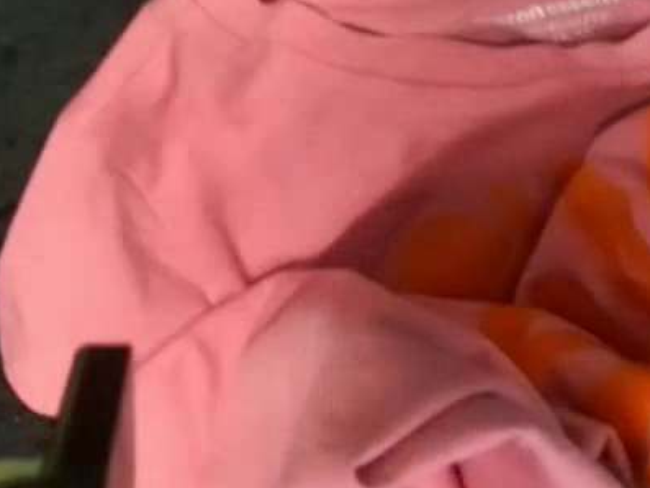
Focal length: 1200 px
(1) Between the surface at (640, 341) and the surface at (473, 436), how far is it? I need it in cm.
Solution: Close to 7.3 cm.
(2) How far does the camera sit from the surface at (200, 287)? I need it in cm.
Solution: 32.6 cm from the camera.
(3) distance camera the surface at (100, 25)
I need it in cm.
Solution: It's about 30.5 cm away.
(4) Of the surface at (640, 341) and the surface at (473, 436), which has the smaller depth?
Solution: Going with the surface at (473, 436).
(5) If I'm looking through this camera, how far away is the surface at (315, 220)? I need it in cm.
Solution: That's 32.1 cm.
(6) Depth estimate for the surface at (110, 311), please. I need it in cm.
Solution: The camera is 32.2 cm from the surface at (110, 311).
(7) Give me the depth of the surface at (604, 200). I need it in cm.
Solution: That's 30.6 cm.
